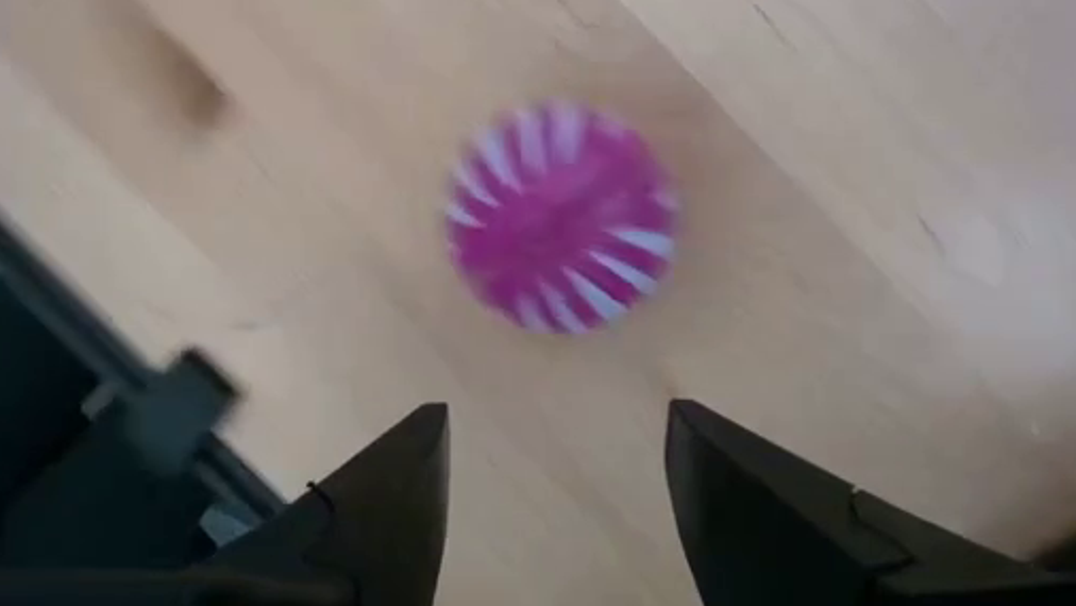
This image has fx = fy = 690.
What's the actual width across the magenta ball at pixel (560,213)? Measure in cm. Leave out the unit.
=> 5.2
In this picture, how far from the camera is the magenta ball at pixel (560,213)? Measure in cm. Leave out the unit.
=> 15.3
